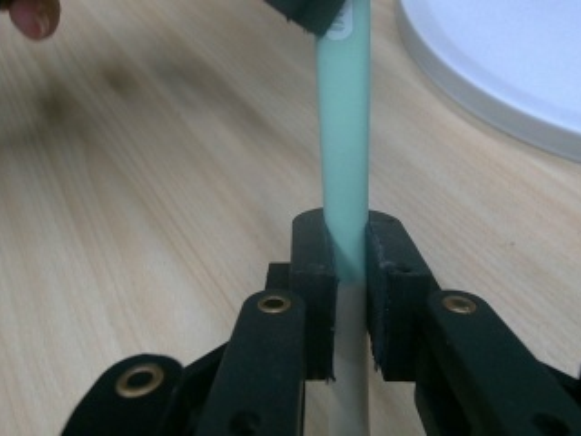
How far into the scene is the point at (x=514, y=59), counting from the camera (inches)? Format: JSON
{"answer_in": 6.1}
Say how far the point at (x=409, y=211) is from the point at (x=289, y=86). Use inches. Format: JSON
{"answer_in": 3.2}
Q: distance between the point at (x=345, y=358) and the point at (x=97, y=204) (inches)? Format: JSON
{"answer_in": 4.6}
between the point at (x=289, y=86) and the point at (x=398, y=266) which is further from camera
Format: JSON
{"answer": "point at (x=289, y=86)"}
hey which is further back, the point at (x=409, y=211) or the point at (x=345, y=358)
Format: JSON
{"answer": "point at (x=409, y=211)"}
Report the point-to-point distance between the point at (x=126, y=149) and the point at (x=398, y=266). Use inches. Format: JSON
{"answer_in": 5.4}
